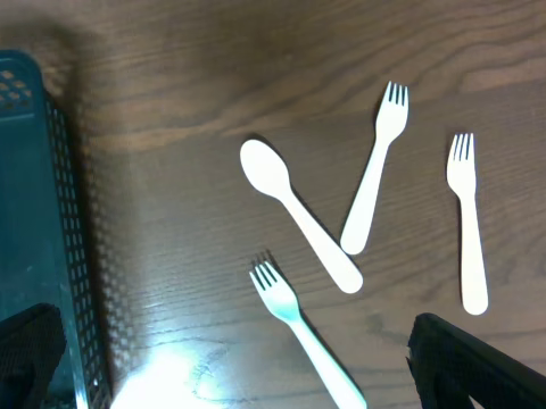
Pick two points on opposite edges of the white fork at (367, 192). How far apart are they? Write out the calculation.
Real size ≈ 15.7 cm
Edges: (347, 253), (402, 87)
Size in the image = sqrt((402 - 347)^2 + (253 - 87)^2) = 175 px
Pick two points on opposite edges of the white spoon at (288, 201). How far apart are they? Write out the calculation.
Real size ≈ 16.1 cm
Edges: (244, 142), (356, 291)
Size in the image = sqrt((356 - 244)^2 + (291 - 142)^2) = 186 px
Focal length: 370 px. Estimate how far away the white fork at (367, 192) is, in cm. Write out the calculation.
Depth = focal length * real size / size in the image = 370 * 15.7 / 175 = 33.2 cm
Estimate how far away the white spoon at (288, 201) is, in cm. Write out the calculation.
Depth = focal length * real size / size in the image = 370 * 16.1 / 186 = 32.0 cm
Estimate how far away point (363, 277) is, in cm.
32.5
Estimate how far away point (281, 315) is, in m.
0.316
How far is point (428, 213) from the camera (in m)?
0.330
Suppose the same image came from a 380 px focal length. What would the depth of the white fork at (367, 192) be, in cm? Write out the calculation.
Depth = focal length * real size / size in the image = 380 * 15.7 / 175 = 34.1 cm
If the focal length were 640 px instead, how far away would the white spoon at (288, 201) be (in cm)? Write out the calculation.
Depth = focal length * real size / size in the image = 640 * 16.1 / 186 = 55.4 cm
